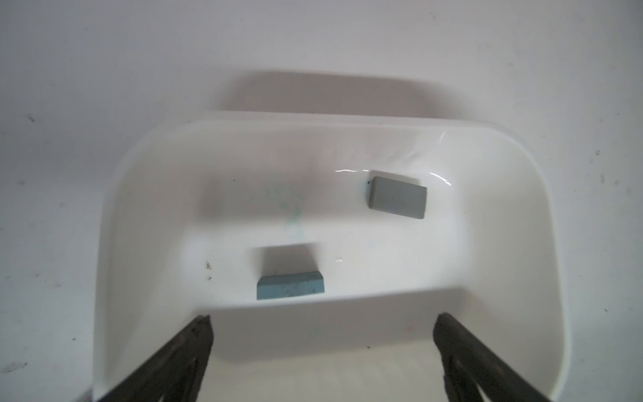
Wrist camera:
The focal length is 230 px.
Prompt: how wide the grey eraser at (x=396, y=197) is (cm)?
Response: 2.5 cm

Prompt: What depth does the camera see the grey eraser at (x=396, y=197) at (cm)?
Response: 17.9 cm

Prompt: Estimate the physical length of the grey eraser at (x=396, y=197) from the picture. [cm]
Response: 4.7 cm

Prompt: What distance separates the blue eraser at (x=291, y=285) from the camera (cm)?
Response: 14.6 cm

